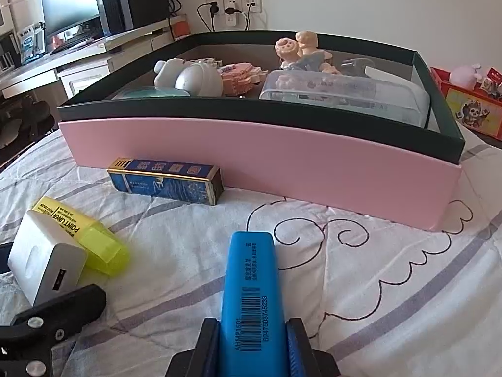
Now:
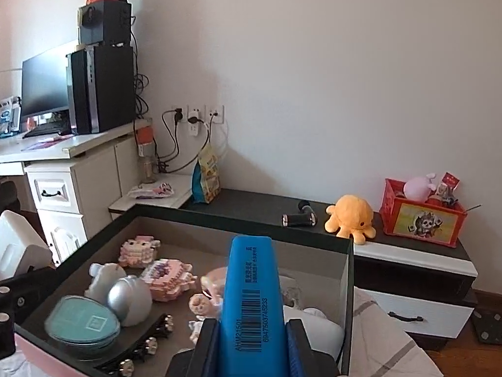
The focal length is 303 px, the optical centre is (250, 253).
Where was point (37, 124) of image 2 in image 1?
[64, 41]
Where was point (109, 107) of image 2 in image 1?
[141, 7]
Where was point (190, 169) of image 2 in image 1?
hidden
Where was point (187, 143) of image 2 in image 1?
hidden
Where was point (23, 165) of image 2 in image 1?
[56, 72]
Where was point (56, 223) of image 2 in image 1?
hidden
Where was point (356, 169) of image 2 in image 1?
hidden
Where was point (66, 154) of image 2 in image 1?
[102, 48]
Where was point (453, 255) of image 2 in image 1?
[501, 147]
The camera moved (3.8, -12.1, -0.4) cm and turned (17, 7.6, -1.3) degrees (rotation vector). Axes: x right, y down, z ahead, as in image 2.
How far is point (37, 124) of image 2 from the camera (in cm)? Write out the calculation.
Same point in image 1: (64, 41)
Lens distortion: too large to triangulate
Estimated depth ~ 140.0 cm
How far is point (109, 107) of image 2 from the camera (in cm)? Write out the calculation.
Same point in image 1: (141, 7)
Lens distortion: too large to triangulate
Estimated depth ~ 104.8 cm
